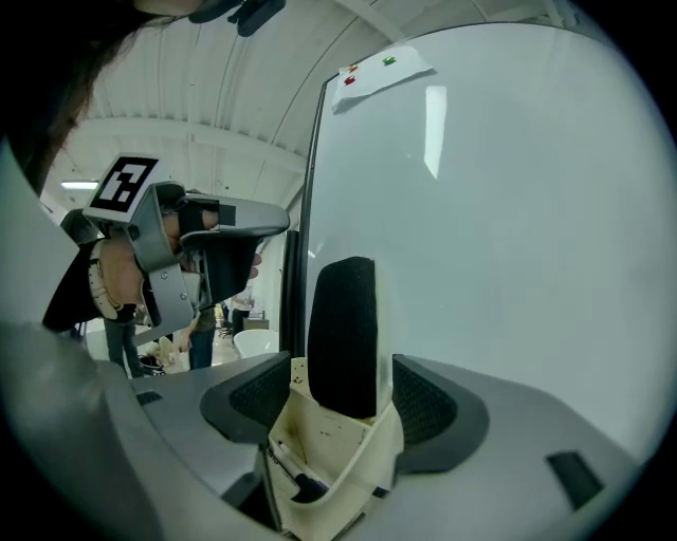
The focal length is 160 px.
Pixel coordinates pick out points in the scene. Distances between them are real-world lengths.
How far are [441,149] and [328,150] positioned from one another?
0.588 feet

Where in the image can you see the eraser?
[342,338]

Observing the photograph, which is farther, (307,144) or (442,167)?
(307,144)

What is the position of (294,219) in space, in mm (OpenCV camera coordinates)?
(-830, -1038, 2887)

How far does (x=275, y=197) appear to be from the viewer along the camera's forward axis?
2.67m

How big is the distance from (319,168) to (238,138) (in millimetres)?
2182

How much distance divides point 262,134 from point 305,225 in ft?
7.16

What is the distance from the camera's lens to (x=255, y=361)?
0.07m

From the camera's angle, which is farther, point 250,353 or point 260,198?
point 260,198

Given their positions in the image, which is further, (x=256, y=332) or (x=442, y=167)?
(x=256, y=332)

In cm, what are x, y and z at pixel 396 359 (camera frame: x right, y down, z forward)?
(3.2, 4.8, 8.0)

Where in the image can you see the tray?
(340, 454)

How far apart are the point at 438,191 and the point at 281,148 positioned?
2347mm

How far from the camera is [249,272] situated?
16.3cm

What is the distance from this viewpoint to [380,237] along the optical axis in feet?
0.48

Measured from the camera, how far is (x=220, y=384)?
0.05m

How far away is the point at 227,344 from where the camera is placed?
11.354 feet

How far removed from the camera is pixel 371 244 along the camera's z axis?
0.15m

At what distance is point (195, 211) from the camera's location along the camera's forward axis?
0.10 metres
